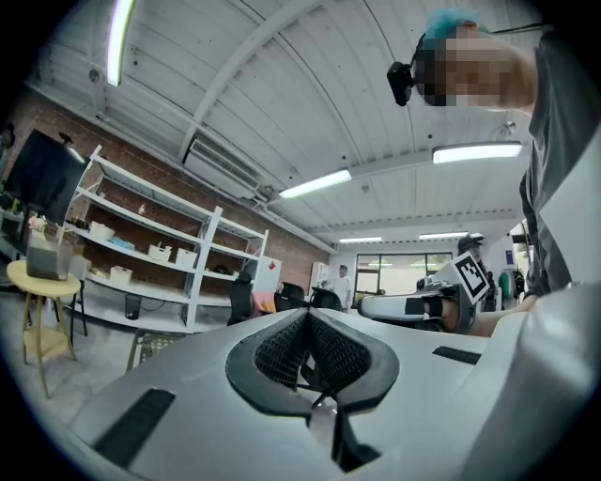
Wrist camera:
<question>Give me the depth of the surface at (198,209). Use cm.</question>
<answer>I'd estimate 168.8cm.</answer>
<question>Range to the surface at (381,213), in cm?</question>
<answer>It's roughly 295.1cm from the lens.</answer>
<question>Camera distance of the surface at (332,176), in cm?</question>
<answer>Depth: 167.8cm.</answer>
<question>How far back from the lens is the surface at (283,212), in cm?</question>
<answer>Its depth is about 376.4cm.</answer>
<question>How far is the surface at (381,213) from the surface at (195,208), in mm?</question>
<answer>Straight line: 3482mm.</answer>
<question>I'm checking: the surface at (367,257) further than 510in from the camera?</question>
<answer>No</answer>
